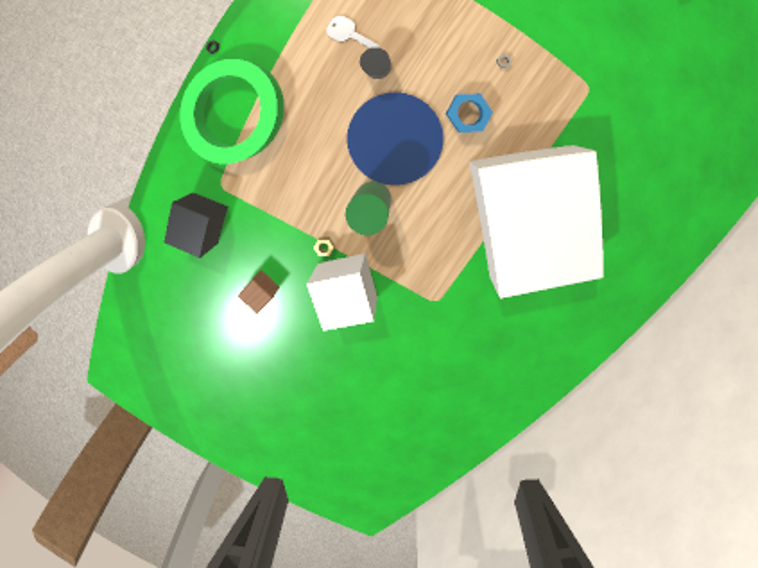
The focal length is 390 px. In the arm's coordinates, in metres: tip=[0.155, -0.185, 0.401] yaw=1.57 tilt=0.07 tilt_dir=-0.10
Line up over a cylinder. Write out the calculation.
Cylinder: at (370, 208)
Where the gripper would land: (405, 203)
Gap right in the image ~ -0.031 m
Gap up in the image ~ 0.011 m
Image right, in the arm's axes = (cos(yaw), sin(yaw)) = (cos(1.57), sin(1.57)) = (0.001, 1.000)
Image up, in the arm's axes = (-sin(yaw), cos(yaw)) = (-1.000, 0.001)
Move = gap right * image right + gap up * image up = -0.031 * (0.001, 1.000) + 0.011 * (-1.000, 0.001) = (-0.011, -0.031) m
New position = tip + move = (0.155, -0.185) + (-0.011, -0.031) = (0.144, -0.216) m
Distance to move = sqrt((-0.011)**2 + (-0.031)**2) = 0.033 m
Already lined up (within 0.02 m)? 0.033 >= 0.02, so no
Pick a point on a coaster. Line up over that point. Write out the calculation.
Coaster: at (395, 138)
Where the gripper would land: (405, 203)
Gap right in the image ~ -0.011 m
Gap up in the image ~ 0.069 m
Image right, in the arm's axes = (cos(yaw), sin(yaw)) = (cos(1.57), sin(1.57)) = (0.001, 1.000)
Image up, in the arm's axes = (-sin(yaw), cos(yaw)) = (-1.000, 0.001)
Move = gap right * image right + gap up * image up = -0.011 * (0.001, 1.000) + 0.069 * (-1.000, 0.001) = (-0.069, -0.011) m
New position = tip + move = (0.155, -0.185) + (-0.069, -0.011) = (0.086, -0.196) m
Distance to move = sqrt((-0.069)**2 + (-0.011)**2) = 0.070 m
Already lined up (within 0.02 m)? 0.070 >= 0.02, so no
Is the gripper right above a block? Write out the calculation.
Block: at (343, 292)
Where the gripper would land: (405, 203)
Gap right in the image ~ -0.062 m
Gap up in the image ~ -0.079 m
Image right, in the arm's axes = (cos(yaw), sin(yaw)) = (cos(1.57), sin(1.57)) = (0.001, 1.000)
Image up, in the arm's axes = (-sin(yaw), cos(yaw)) = (-1.000, 0.001)
Move = gap right * image right + gap up * image up = -0.062 * (0.001, 1.000) + (-0.079) * (-1.000, 0.001) = (0.079, -0.062) m
New position = tip + move = (0.155, -0.185) + (0.079, -0.062) = (0.234, -0.247) m
Distance to move = sqrt(0.079**2 + (-0.062)**2) = 0.100 m
Lined up (within 0.02 m)? 0.100 >= 0.02, so no
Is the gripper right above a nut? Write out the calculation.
Nut: at (327, 240)
Where the gripper would land: (405, 203)
Gap right in the image ~ -0.085 m
Gap up in the image ~ -0.038 m
Image right, in the arm's axes = (cos(yaw), sin(yaw)) = (cos(1.57), sin(1.57)) = (0.001, 1.000)
Image up, in the arm's axes = (-sin(yaw), cos(yaw)) = (-1.000, 0.001)
Move = gap right * image right + gap up * image up = -0.085 * (0.001, 1.000) + (-0.038) * (-1.000, 0.001) = (0.038, -0.085) m
New position = tip + move = (0.155, -0.185) + (0.038, -0.085) = (0.193, -0.270) m
Distance to move = sqrt(0.038**2 + (-0.085)**2) = 0.093 m
Lined up (within 0.02 m)? 0.093 >= 0.02, so no
